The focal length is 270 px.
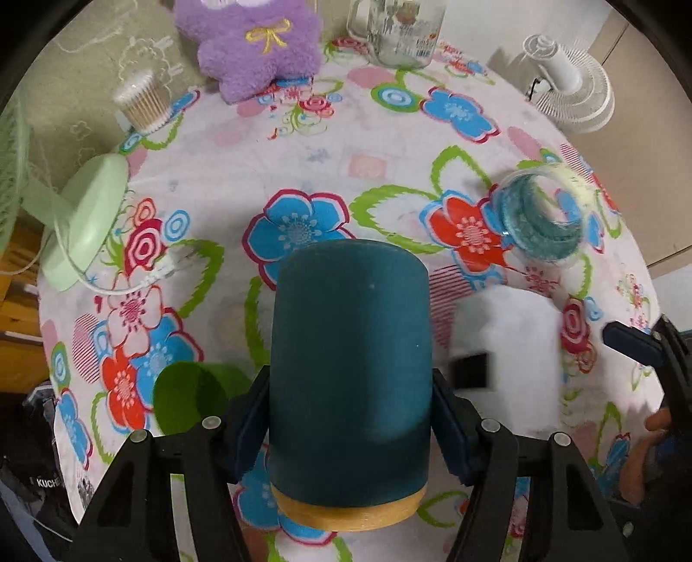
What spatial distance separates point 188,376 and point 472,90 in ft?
1.308

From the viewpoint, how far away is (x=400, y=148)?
0.640 ft

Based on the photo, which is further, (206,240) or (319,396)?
(206,240)

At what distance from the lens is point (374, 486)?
7.2 centimetres

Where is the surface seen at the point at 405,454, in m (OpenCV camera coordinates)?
(0.019, 0.052, 0.079)

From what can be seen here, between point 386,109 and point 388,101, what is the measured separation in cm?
1.5

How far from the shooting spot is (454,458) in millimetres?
72

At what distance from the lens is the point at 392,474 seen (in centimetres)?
7.5

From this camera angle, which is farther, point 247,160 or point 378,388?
point 247,160

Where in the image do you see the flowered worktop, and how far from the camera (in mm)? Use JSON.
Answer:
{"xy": [302, 142], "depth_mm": 194}

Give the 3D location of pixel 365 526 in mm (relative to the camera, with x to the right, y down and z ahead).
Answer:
(6, 80, 69)

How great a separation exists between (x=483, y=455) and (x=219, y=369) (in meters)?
0.125

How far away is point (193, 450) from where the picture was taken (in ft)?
0.199

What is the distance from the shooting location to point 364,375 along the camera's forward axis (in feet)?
0.261

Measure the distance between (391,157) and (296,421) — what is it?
0.200 m

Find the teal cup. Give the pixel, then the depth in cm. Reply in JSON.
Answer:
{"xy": [350, 367], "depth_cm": 8.0}

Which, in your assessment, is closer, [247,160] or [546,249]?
[546,249]

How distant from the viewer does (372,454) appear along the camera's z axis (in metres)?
0.075

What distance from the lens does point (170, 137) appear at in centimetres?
19.8
